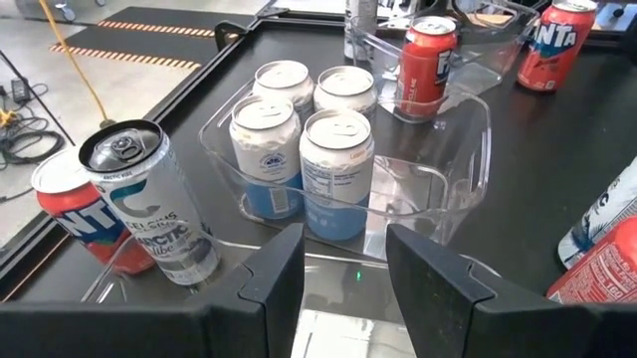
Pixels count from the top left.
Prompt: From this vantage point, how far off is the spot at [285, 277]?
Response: 2.7 in.

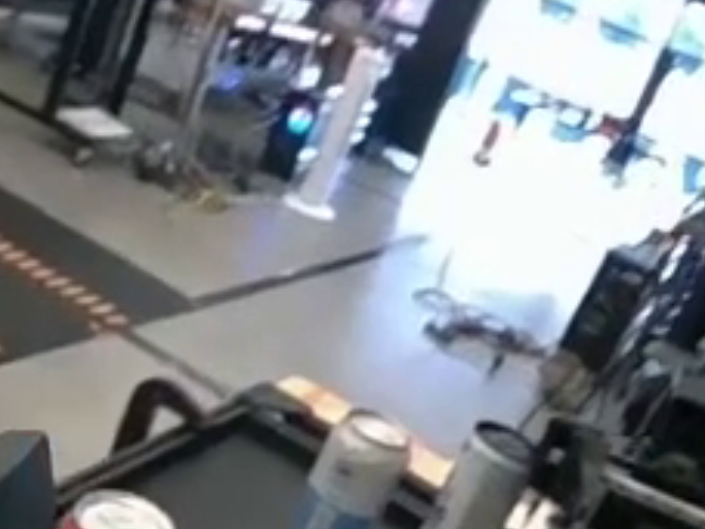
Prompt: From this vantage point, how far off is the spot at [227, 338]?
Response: 130.5 in.

